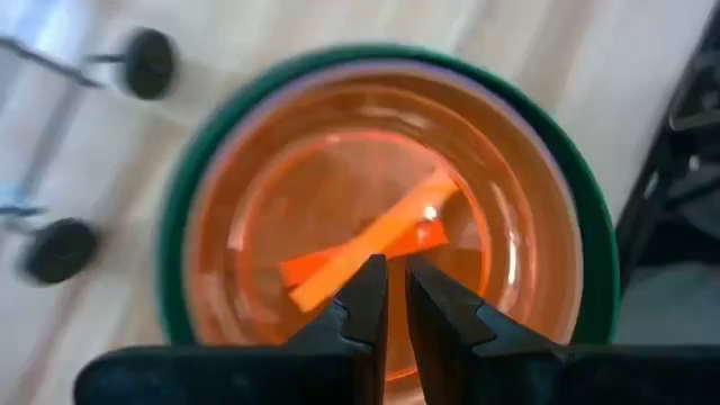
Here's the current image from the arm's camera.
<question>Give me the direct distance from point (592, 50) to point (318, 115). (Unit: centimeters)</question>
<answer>18.5 cm</answer>
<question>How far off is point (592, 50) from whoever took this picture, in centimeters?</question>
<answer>23.4 cm</answer>
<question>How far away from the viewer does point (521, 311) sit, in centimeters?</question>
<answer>17.8 cm</answer>
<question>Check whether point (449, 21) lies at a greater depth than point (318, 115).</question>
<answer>Yes</answer>
